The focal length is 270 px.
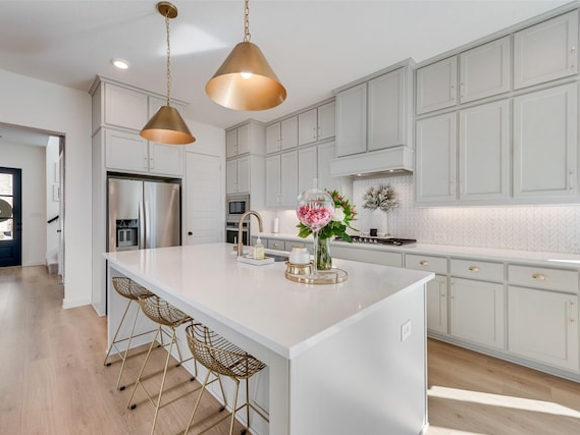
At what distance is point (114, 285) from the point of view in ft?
6.62

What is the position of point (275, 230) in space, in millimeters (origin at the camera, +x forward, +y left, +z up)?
(4622, 255, -226)

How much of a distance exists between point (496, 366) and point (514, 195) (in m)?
1.41

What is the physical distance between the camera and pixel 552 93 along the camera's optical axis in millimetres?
2268

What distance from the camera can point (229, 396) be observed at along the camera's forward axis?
165 cm

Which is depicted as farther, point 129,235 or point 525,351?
point 129,235

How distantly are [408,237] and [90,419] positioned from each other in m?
3.27

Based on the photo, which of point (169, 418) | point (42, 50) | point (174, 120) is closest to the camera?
point (169, 418)

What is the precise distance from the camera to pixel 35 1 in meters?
1.93

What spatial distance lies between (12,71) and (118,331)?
10.5 feet

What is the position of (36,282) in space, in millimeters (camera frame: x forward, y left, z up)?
(4423, 4354, -1118)

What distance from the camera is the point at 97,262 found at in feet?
10.7

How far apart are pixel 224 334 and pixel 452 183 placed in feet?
8.68

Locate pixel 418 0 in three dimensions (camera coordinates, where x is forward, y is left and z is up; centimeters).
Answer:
(206, -94, 160)

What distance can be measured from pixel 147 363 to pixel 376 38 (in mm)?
3418

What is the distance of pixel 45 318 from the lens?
9.69 ft

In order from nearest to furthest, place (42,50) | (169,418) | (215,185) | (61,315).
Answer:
(169,418) < (42,50) < (61,315) < (215,185)

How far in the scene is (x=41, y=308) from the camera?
10.7 feet

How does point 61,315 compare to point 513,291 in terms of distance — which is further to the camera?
point 61,315

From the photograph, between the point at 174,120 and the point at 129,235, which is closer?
the point at 174,120

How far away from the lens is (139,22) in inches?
86.2

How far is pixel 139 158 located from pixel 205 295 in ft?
9.67

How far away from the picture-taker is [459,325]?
2.52m
